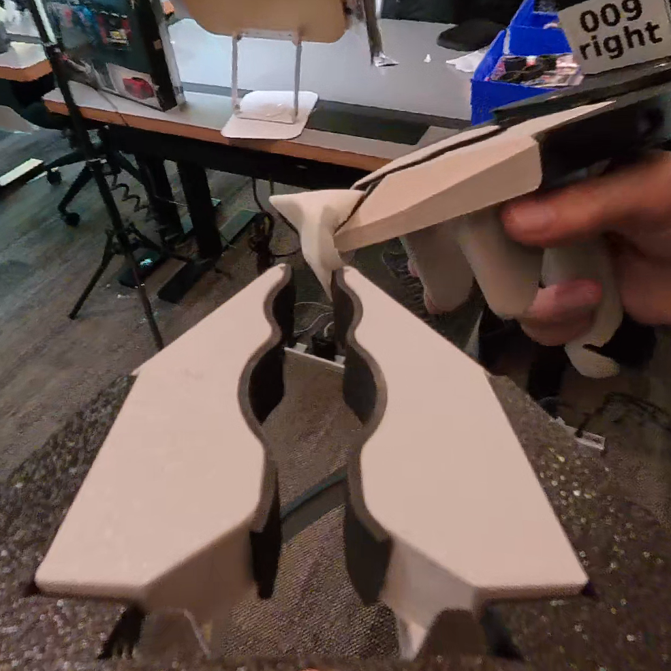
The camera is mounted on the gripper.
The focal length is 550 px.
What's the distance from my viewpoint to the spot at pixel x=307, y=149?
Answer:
108.5 centimetres
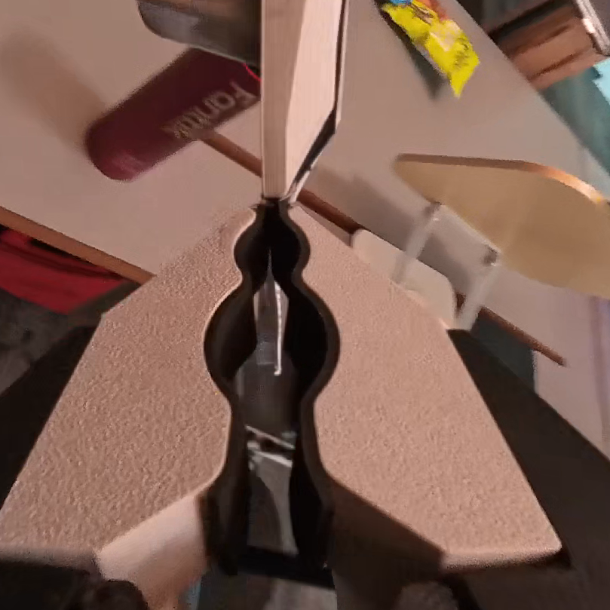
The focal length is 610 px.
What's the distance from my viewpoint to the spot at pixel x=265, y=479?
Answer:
152.7 centimetres
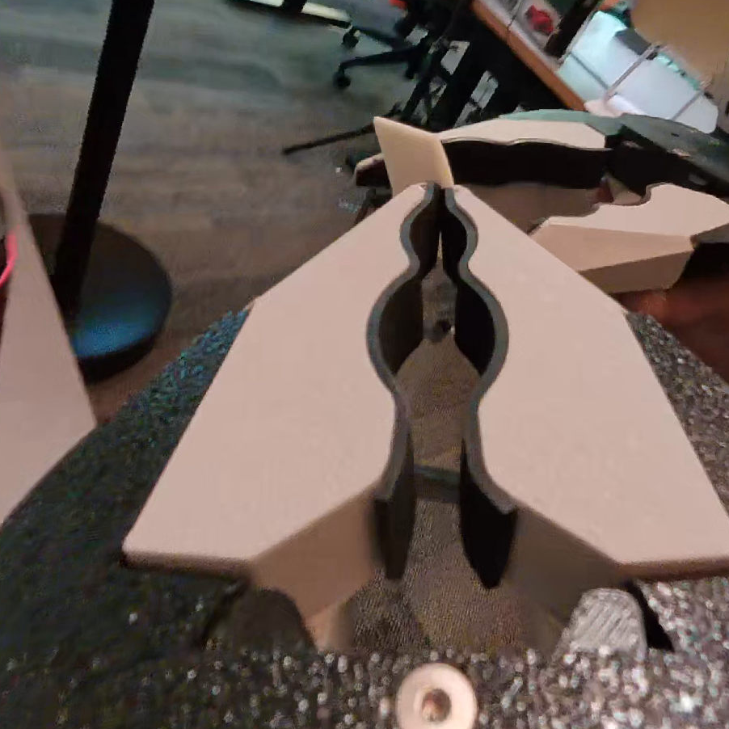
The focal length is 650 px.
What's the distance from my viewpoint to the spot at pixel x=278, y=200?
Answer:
182.2 centimetres
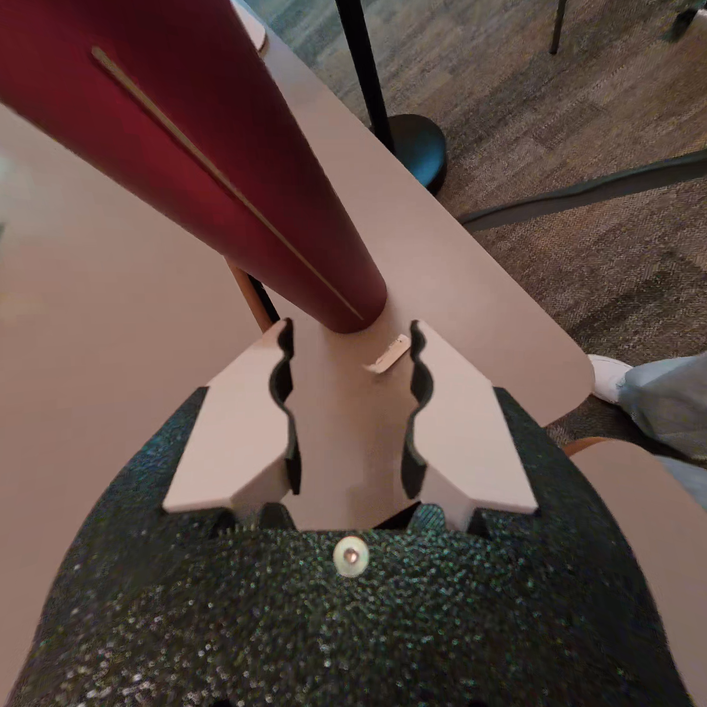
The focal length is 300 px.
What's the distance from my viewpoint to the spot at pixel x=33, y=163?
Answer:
47.4 centimetres
